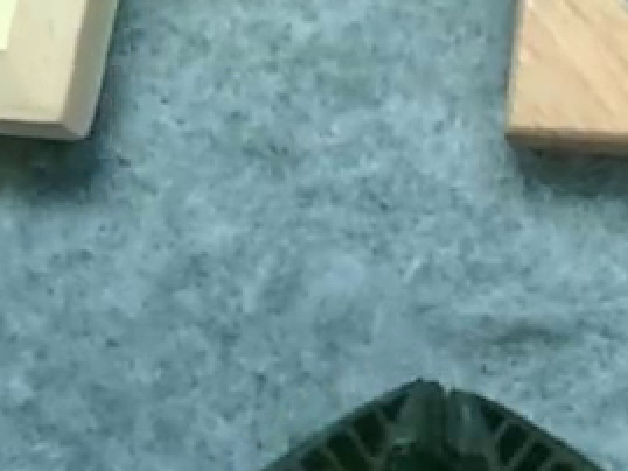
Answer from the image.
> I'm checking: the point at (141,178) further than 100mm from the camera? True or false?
true
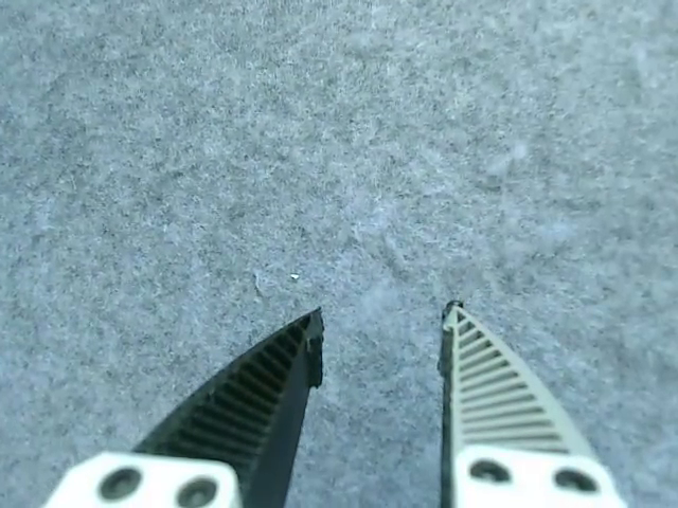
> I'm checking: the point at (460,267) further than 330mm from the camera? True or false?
false
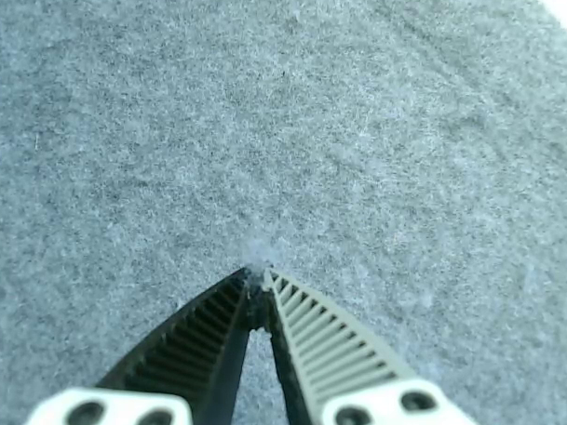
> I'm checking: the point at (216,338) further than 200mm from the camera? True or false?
false
